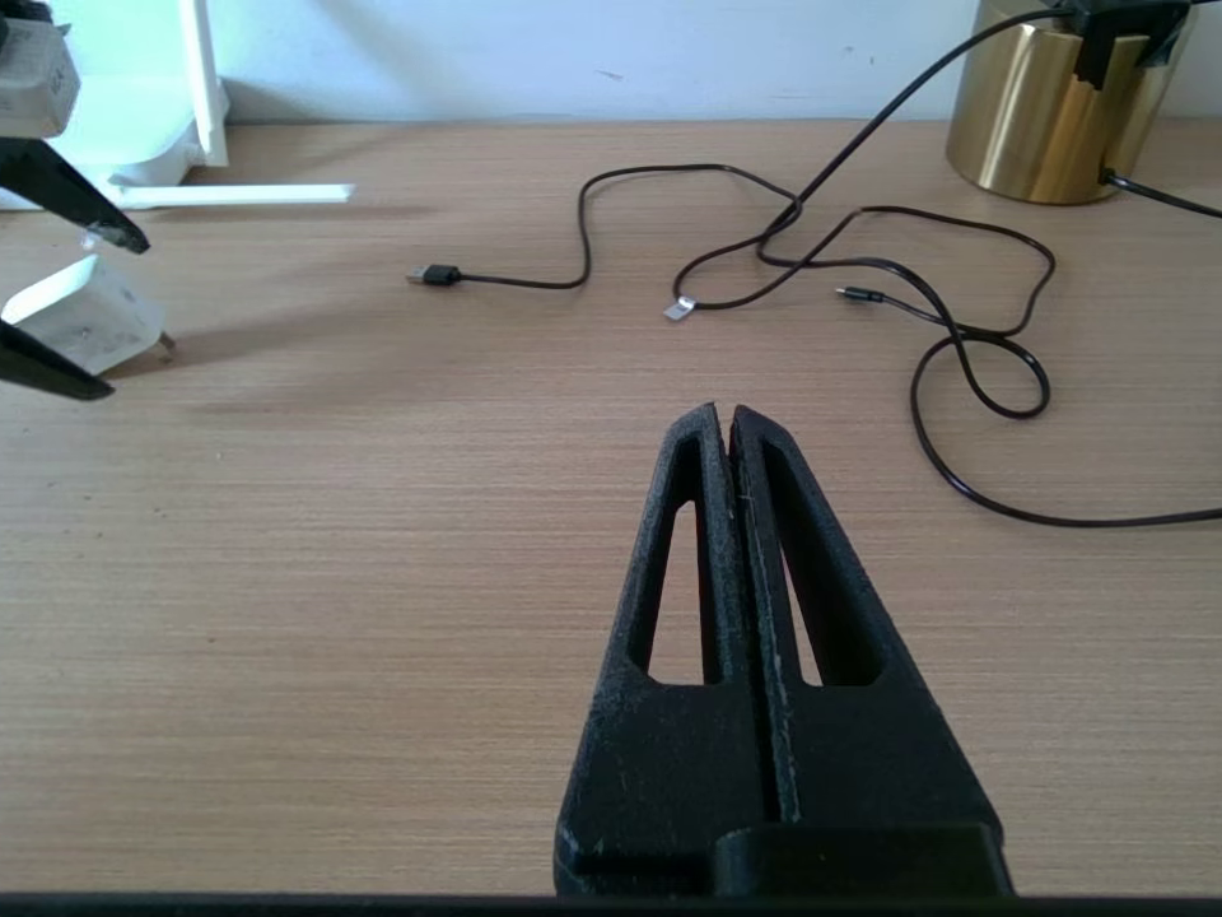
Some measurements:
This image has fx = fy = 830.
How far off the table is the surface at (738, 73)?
35mm
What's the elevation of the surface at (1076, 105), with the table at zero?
68mm
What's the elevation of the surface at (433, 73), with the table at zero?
36mm
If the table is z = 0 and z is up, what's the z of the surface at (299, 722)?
0mm
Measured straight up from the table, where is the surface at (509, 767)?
0mm
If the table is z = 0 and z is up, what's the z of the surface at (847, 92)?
22mm
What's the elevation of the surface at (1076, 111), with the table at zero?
64mm
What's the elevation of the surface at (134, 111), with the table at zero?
37mm
